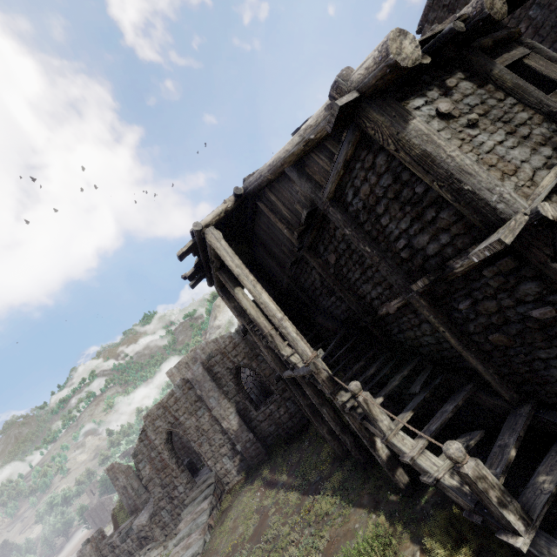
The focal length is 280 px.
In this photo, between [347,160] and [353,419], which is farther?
[353,419]

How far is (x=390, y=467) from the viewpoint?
6910 millimetres

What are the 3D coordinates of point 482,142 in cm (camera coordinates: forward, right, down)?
(426, 312, -208)

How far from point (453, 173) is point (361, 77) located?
1.96 m

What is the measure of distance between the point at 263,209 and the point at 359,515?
931 centimetres

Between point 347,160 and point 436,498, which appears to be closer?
point 347,160

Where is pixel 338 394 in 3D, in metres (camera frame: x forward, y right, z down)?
(7.34, 1.57, 3.06)

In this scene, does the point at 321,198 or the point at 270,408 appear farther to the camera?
the point at 270,408

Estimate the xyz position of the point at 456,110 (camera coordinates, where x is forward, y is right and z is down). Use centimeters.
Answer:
(459, 293, -276)

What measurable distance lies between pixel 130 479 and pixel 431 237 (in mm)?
31132

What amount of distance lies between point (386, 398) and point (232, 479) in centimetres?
1374

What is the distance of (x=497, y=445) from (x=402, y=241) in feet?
13.2

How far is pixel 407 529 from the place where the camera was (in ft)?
19.4

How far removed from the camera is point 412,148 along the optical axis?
4.09 metres

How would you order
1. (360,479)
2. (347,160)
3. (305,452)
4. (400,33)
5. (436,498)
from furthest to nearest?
(305,452), (360,479), (436,498), (347,160), (400,33)

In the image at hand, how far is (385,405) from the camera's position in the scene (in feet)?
35.0

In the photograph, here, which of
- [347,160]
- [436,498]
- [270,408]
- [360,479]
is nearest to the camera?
[347,160]

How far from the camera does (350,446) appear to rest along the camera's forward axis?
914 cm

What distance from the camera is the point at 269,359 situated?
43.9 feet

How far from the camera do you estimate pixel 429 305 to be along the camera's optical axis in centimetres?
563

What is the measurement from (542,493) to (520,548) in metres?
0.85

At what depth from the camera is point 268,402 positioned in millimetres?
18047

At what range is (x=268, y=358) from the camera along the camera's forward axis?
13.4 meters
